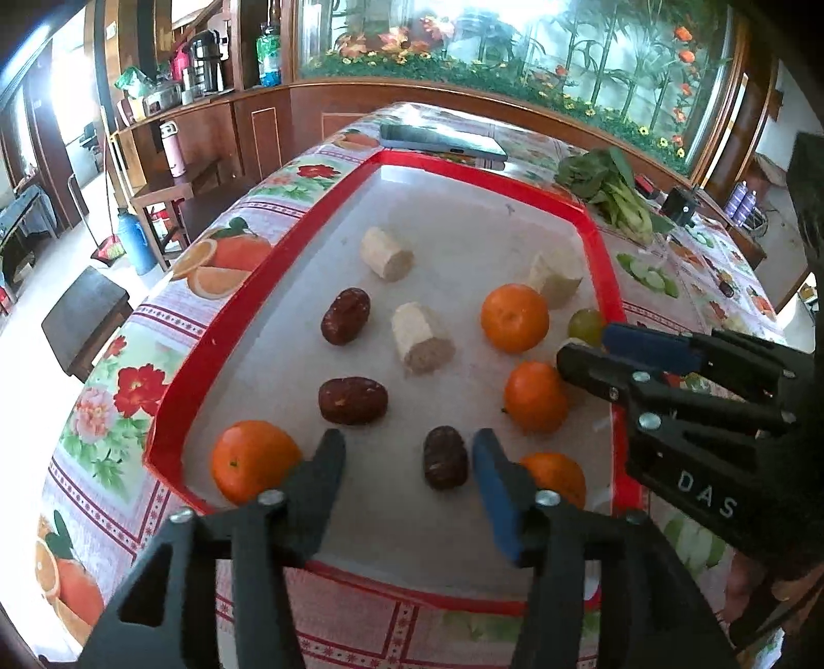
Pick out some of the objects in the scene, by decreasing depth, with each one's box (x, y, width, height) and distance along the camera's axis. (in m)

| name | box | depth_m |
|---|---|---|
| smartphone | [380, 124, 128, 38] | 0.332 |
| green leafy vegetable | [555, 147, 119, 98] | 0.281 |
| white tray with red rim | [144, 151, 497, 462] | 0.220 |
| beige root vegetable piece | [360, 227, 54, 55] | 0.172 |
| beige root vegetable piece | [527, 247, 56, 63] | 0.170 |
| brown dried date | [321, 288, 50, 58] | 0.146 |
| beige root vegetable piece | [392, 302, 63, 72] | 0.137 |
| brown dried date | [318, 377, 70, 49] | 0.124 |
| brown dried date | [423, 426, 46, 64] | 0.115 |

